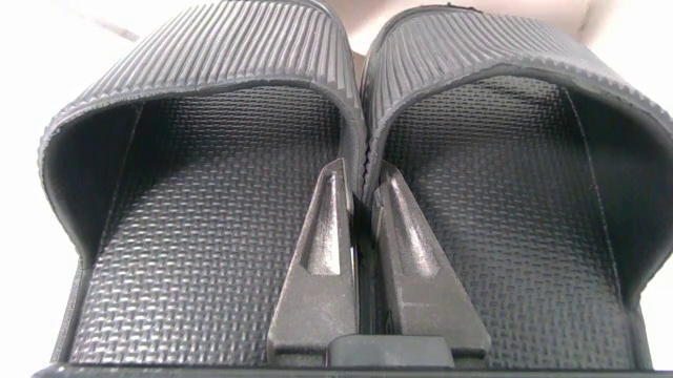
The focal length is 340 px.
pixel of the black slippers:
x=210, y=137
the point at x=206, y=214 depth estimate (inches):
6
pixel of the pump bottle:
not found
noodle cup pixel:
not in the image
